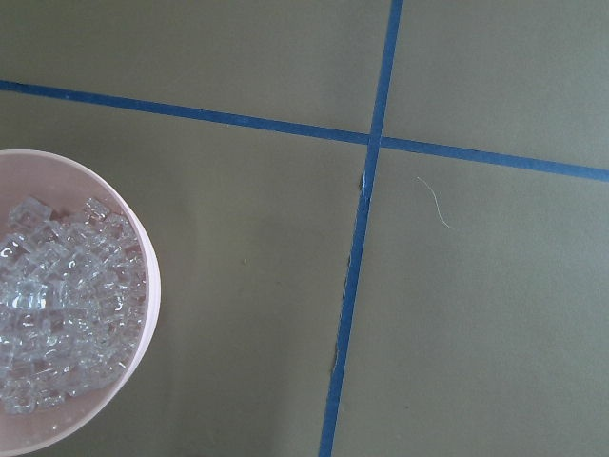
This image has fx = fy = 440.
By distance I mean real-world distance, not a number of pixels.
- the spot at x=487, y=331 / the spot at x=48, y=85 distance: 45.7 cm
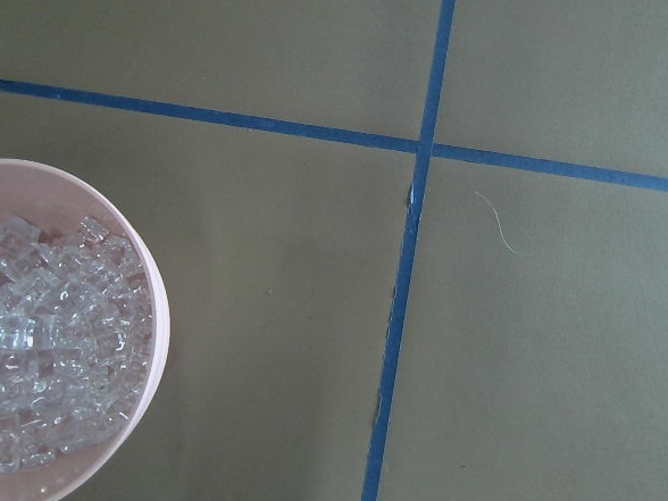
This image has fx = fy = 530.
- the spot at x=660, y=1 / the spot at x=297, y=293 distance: 36.1 cm
